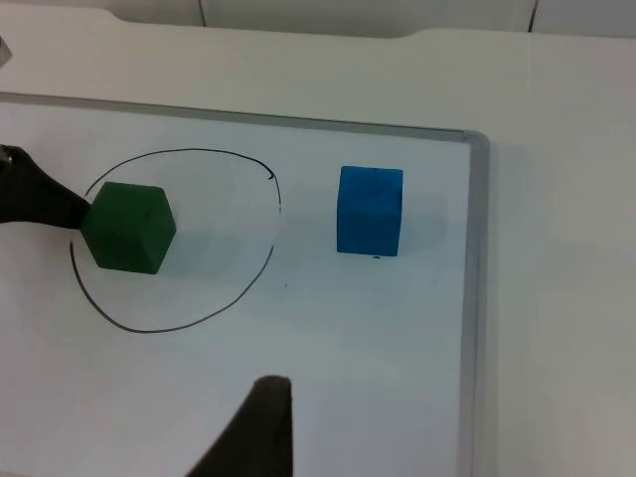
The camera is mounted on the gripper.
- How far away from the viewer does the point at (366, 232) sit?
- It's about 45.9 centimetres away.
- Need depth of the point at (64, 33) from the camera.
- Roughly 73.7 centimetres.
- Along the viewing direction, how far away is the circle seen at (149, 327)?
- It's about 44.6 centimetres away.
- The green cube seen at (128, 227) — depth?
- Estimated at 44.3 centimetres.
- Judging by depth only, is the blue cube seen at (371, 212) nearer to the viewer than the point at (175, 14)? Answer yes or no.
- yes
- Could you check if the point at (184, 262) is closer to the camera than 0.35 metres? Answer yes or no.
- no
